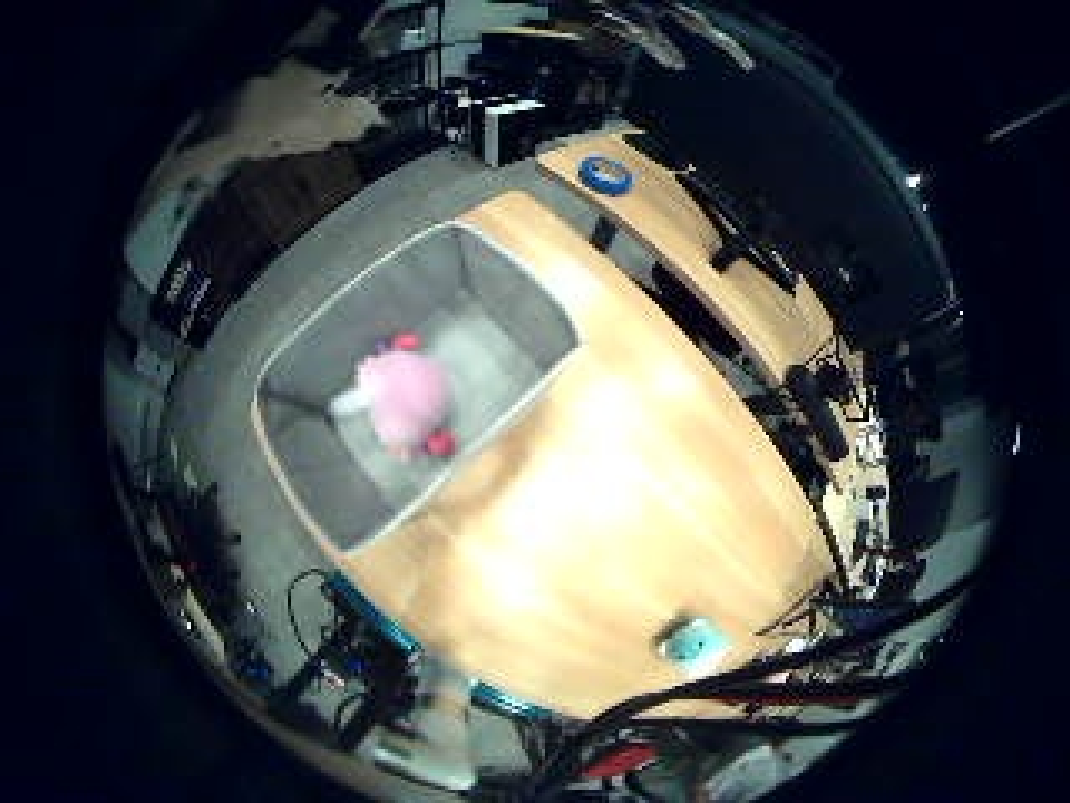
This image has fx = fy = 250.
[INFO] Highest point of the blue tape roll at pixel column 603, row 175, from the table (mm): 95
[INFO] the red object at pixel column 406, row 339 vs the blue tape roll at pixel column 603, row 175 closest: red object
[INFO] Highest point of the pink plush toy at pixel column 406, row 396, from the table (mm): 99
